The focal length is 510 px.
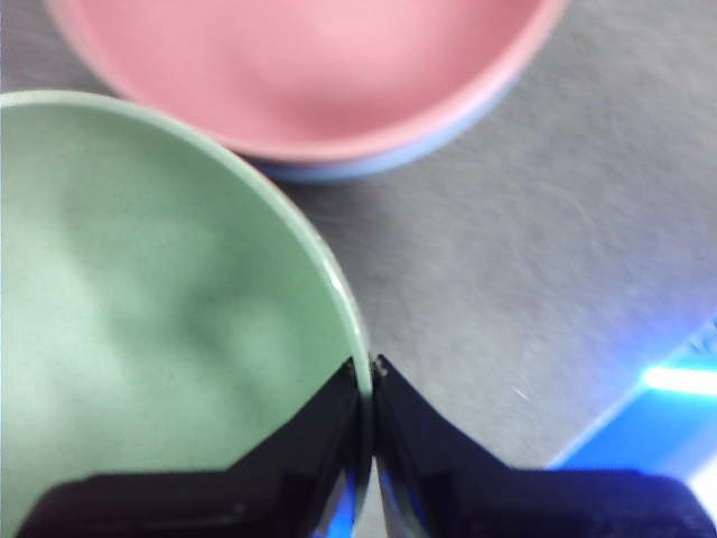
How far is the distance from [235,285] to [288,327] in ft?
0.069

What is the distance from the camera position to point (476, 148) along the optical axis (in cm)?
23.2

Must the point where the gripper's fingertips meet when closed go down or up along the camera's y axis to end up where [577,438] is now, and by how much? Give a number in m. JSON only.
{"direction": "down", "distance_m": 0.046}

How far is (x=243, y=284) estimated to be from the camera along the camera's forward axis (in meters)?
0.151

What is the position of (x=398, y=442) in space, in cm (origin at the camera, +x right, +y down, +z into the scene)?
(0.5, 3.0, 8.8)

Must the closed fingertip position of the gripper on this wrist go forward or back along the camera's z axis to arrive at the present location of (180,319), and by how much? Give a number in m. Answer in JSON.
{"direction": "forward", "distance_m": 0.028}

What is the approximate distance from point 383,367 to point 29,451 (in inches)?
4.59

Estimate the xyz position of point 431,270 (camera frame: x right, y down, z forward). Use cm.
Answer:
(2.9, 0.0, 22.8)

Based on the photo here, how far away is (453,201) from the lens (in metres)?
0.230

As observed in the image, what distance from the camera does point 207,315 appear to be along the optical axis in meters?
0.159

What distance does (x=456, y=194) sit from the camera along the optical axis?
0.756 ft

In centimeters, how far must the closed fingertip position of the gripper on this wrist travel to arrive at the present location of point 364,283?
9.7

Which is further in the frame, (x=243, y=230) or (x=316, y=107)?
(x=316, y=107)

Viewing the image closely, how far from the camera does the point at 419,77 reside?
0.213m

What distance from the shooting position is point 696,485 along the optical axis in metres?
0.215

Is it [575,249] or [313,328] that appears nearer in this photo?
[313,328]

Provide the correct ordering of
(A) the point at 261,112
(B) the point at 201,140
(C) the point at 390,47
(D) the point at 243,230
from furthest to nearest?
(C) the point at 390,47 → (A) the point at 261,112 → (D) the point at 243,230 → (B) the point at 201,140

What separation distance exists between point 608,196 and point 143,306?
0.196 metres

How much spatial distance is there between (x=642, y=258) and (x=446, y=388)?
0.104 meters

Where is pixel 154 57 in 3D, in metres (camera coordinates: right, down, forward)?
(-0.072, -0.071, 0.172)

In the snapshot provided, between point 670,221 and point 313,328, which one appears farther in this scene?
point 670,221

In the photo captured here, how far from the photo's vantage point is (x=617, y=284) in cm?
22.5

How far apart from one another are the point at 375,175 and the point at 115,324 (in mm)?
124

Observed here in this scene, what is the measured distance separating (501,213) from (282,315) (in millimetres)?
124

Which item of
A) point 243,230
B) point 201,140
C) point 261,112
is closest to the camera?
point 201,140

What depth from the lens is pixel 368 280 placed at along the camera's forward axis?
0.745 feet

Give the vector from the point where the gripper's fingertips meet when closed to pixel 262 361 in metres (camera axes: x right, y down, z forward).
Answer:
(-0.032, 0.001, 0.022)
